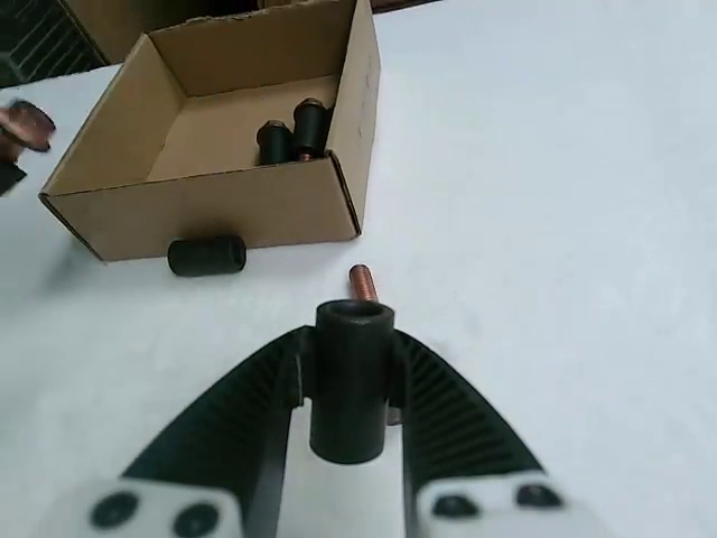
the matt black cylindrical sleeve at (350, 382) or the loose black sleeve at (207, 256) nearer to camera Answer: matt black cylindrical sleeve
